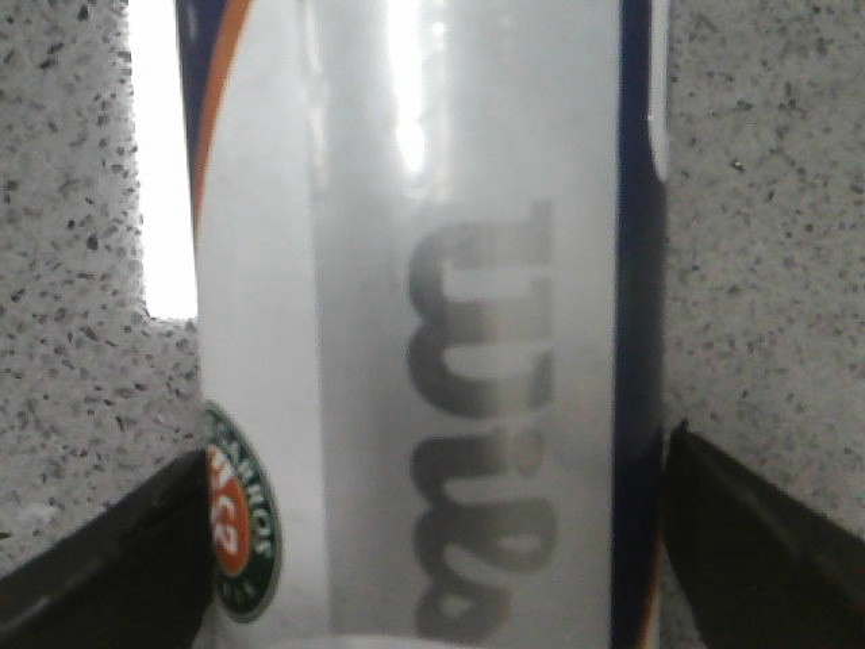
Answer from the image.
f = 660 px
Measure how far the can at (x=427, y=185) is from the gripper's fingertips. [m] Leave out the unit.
0.062
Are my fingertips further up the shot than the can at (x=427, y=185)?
no
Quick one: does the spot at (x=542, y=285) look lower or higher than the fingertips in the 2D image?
higher
